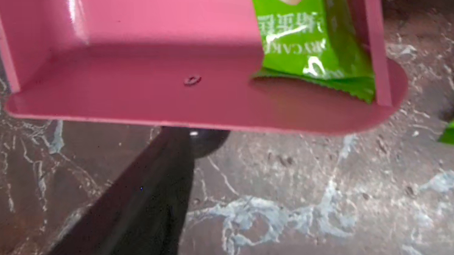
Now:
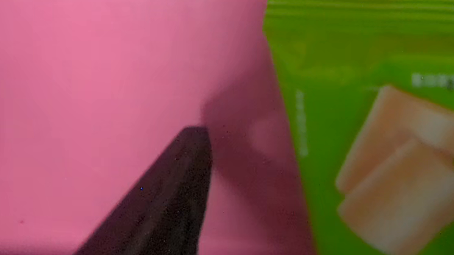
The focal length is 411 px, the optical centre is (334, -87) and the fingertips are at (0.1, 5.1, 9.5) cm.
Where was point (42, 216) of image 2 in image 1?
[129, 18]
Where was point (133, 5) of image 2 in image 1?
out of view
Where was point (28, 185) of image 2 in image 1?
[123, 0]
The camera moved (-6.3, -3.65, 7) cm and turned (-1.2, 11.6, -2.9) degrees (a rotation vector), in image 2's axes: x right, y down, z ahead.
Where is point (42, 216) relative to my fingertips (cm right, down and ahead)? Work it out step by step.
Same point in image 1: (129, 18)
Lens distortion: small
Corrected for the turn = (129, 18) rotated by (1.2, -11.6, 2.9) degrees = (7, 9)
Disparity in y = 9 - 216 = -207 px
Pixels from centre = 9 - (-87) = 96 px
Depth = (focal length * move down - pixels from centre * move ahead) / disparity = (411 * (-3.65) - 96 * 7) / (-207) = (-1500.15 - 672) / (-207) = -2172.15 / (-207) = 10.5 cm
Right of the camera ~ -7.5 cm
Down from the camera ~ 7.3 cm
From the fingertips = (right, down, depth) - fingertips = (-7.5, 7.3, 10.5) - (0.1, 5.1, 9.5) = (-7.6, 2.2, 1.0) cm
Between the fingers? no
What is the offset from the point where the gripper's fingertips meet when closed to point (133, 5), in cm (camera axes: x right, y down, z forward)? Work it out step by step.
Same point in image 1: out of view, so can't triangulate
Depth ~ 9.1 cm
Right of the camera = (x - centre x) * depth / focal length = (133 - 334) * 9.1 / 411 = -4.5 cm
Down from the camera = (y - centre y) * depth / focal length = (5 - (-87)) * 9.1 / 411 = 2.0 cm
From the fingertips = (right, down, depth) - fingertips = (-4.5, 2.0, 9.1) - (0.1, 5.1, 9.5) = (-4.6, -3.1, -0.4) cm
Between the fingers? no
